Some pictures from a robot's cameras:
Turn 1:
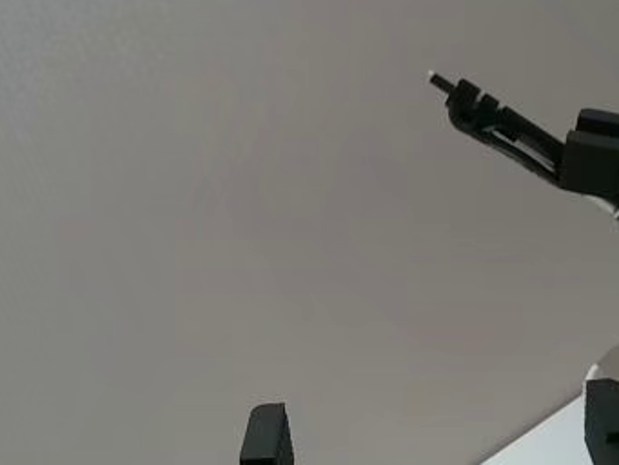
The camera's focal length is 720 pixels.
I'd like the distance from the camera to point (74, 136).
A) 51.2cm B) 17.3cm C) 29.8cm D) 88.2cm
C
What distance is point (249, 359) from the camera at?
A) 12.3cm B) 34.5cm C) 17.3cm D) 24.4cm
B
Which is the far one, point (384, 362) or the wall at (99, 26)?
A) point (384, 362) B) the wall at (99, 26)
A
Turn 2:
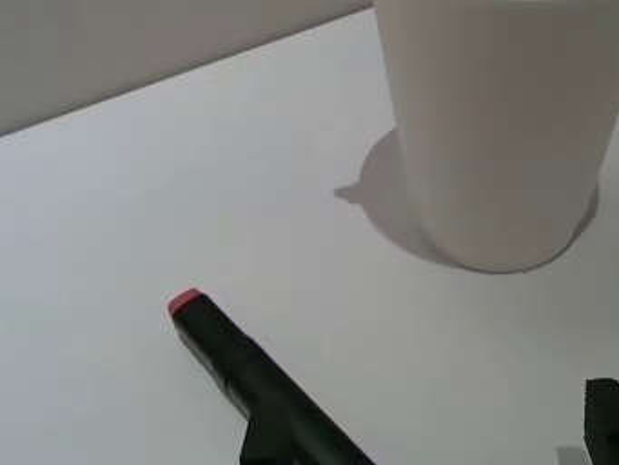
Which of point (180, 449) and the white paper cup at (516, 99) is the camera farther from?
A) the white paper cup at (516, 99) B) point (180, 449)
B
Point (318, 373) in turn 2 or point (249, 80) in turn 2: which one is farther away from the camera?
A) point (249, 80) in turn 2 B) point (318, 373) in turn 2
A
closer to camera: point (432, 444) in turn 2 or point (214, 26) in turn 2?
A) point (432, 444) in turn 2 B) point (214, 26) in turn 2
A
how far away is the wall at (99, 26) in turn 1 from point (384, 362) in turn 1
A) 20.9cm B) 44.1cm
A
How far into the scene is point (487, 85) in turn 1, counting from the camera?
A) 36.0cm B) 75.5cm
A
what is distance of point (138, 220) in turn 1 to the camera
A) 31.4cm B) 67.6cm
A
